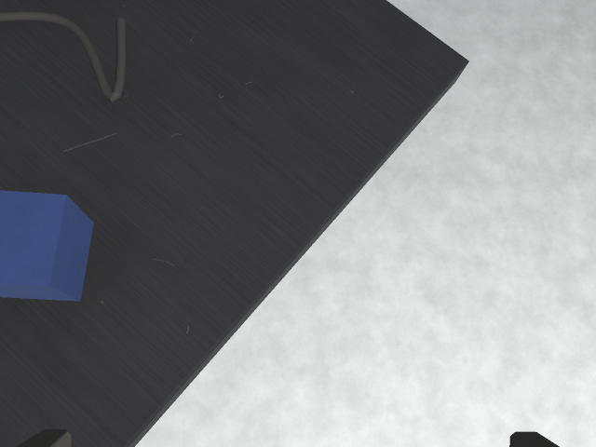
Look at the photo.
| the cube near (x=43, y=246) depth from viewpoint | 247 mm |
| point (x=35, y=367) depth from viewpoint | 273 mm |
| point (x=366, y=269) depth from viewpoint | 1267 mm |
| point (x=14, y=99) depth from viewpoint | 319 mm |
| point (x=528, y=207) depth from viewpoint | 1357 mm |
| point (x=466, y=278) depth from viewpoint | 1282 mm |
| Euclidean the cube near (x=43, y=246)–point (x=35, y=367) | 73 mm |
